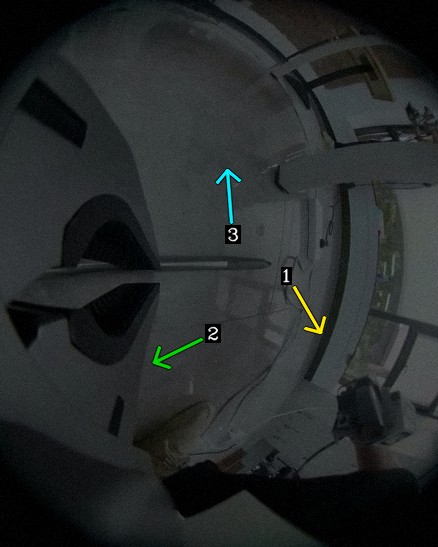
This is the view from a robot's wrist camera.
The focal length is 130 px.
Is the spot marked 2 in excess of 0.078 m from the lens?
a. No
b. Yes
b.

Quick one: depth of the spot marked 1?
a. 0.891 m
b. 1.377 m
a.

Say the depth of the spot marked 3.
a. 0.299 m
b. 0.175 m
b.

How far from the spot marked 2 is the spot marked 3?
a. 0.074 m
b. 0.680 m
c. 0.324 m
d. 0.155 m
c.

